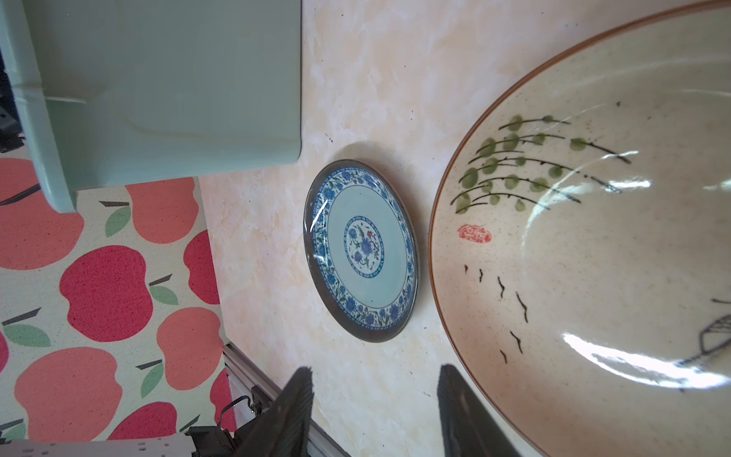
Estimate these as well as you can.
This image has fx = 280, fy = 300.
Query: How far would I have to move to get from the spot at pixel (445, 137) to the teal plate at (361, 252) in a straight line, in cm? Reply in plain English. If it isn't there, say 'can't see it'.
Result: The distance is about 12.2 cm.
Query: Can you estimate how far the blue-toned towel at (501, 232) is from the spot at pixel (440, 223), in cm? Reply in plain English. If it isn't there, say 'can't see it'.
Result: can't see it
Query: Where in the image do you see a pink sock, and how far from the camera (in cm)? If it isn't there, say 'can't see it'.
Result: can't see it
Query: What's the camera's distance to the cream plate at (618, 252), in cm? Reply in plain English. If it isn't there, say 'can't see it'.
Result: The cream plate at (618, 252) sits about 12.6 cm away.
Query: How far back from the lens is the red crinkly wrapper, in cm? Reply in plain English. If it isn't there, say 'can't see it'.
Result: can't see it
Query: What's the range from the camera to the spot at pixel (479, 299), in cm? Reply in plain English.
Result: I'd say 16.7 cm.
